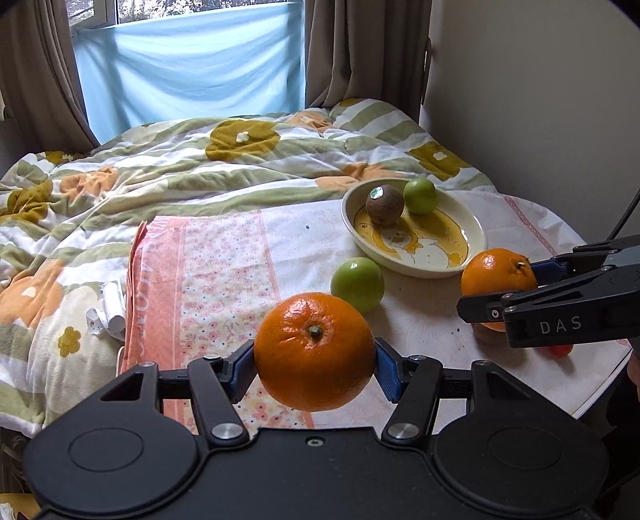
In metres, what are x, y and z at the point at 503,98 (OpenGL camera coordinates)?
(0.722, 0.688, -0.821)

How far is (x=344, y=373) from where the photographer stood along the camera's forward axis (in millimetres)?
113

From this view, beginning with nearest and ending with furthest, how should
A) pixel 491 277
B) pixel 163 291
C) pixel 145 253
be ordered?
pixel 491 277, pixel 163 291, pixel 145 253

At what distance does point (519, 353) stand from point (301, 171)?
73.7 cm

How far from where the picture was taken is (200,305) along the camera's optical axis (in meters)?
0.297

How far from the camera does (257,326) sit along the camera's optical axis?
0.934 feet

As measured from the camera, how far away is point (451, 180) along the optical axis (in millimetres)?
834

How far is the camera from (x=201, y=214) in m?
0.717

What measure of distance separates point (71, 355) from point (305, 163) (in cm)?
78.0

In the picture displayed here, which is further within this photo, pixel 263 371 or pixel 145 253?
pixel 145 253

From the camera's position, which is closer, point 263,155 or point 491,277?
point 491,277

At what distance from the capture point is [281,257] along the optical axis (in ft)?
1.145

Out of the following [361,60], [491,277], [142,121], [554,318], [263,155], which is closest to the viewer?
[554,318]

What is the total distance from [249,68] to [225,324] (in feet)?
4.683

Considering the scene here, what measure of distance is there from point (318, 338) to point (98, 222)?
2.827 feet

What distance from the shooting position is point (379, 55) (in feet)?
3.432

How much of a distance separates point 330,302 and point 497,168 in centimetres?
120.7

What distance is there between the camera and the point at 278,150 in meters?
0.855

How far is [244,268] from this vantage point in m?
0.336

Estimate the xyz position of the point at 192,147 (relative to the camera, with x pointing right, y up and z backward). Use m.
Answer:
(-0.428, 0.453, -0.908)

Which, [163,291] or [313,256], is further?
[313,256]

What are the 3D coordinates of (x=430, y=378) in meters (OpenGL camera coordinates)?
(0.036, -0.032, -0.086)

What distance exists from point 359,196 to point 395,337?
0.701 ft
